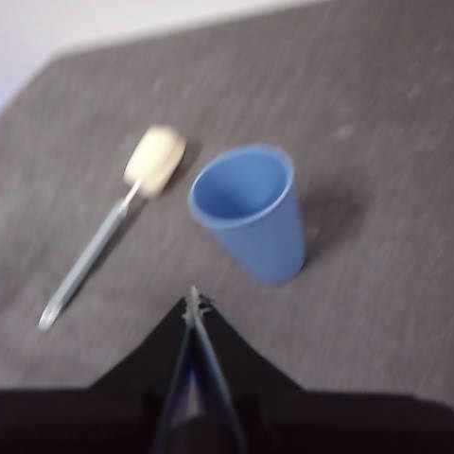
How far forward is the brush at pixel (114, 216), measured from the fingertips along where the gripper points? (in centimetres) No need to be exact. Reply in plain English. The remaining forward travel before the fingers are even with the brush at pixel (114, 216) is 37 centimetres.
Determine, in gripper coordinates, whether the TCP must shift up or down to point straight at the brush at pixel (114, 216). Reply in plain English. For pointing at the brush at pixel (114, 216), the required vertical shift in the tool frame is down.
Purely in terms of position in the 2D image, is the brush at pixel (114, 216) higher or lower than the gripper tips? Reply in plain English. In the 2D image, the brush at pixel (114, 216) appears higher than the gripper tips.
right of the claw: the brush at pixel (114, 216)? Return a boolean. False
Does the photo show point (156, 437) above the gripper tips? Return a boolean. False.
